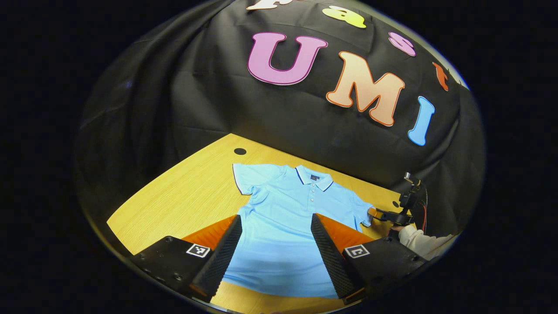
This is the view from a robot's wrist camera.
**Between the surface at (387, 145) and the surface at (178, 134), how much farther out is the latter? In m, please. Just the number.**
0.199

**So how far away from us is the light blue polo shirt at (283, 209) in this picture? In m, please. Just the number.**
0.346

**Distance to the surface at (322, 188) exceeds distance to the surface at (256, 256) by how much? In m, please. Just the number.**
0.241

